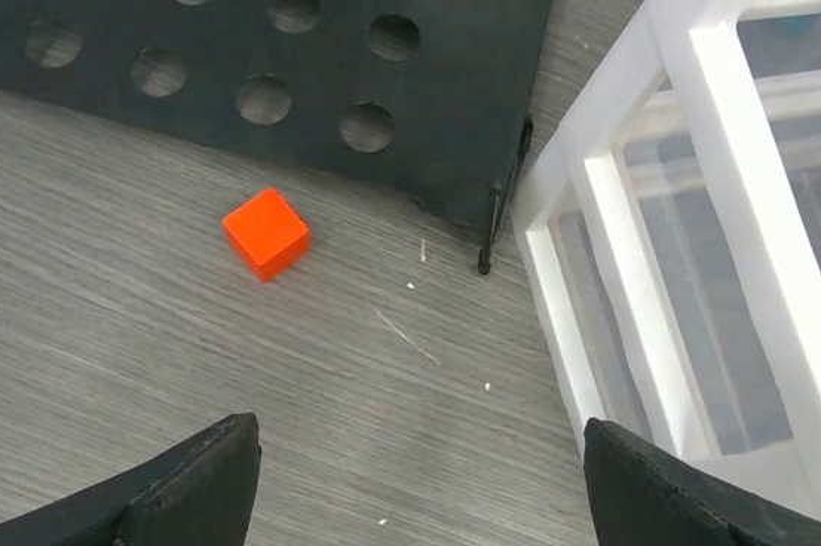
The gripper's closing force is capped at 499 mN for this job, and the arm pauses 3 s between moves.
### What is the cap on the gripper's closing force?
499 mN

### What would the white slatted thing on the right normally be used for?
It looks like a basket or crate, which is normally used for holding or storing things.

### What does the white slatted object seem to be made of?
It seems to be made of plastic.

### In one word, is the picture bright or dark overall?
Bright

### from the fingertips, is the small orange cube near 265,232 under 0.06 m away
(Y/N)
N.

